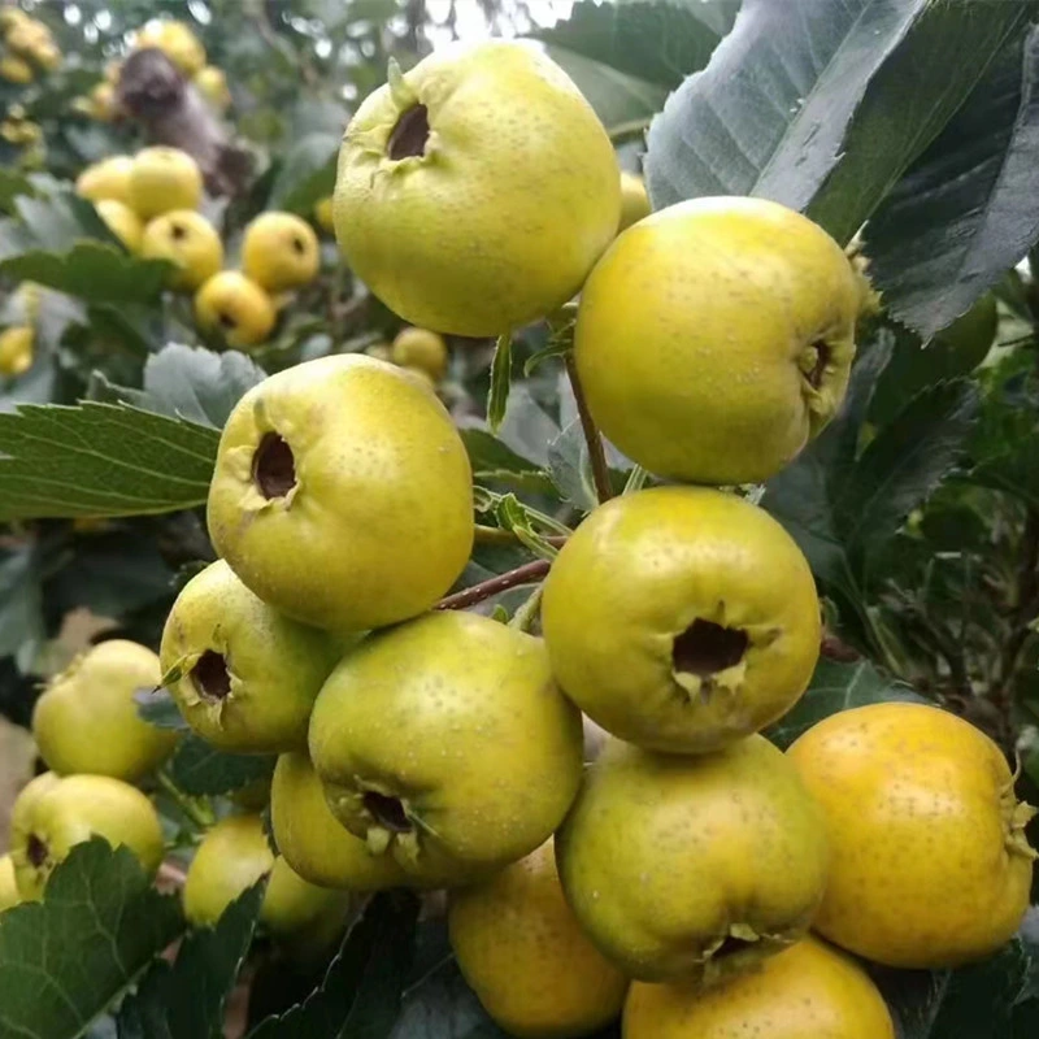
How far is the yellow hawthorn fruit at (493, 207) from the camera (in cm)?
8.3
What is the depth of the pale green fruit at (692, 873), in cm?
8.0
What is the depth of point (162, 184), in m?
0.37
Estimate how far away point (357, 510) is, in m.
0.08
